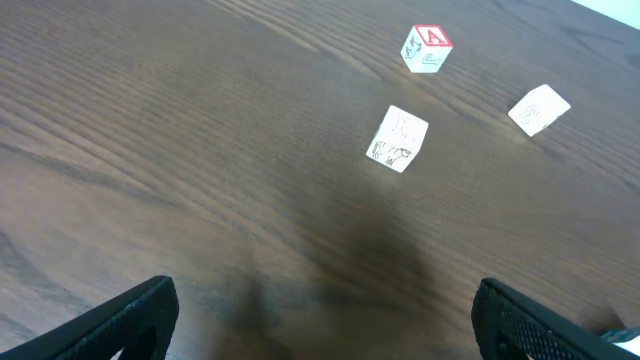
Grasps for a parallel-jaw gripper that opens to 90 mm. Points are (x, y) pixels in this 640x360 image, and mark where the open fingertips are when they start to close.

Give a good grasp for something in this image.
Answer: [[359, 131], [423, 162]]

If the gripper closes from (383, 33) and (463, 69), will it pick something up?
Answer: Yes

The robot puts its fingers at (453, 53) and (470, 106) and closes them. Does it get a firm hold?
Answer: No

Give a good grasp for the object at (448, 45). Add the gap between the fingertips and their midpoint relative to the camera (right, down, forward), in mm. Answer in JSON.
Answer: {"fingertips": [[400, 39], [439, 76]], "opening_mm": 55, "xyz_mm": [92, -117, 307]}

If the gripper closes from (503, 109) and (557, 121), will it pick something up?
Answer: Yes

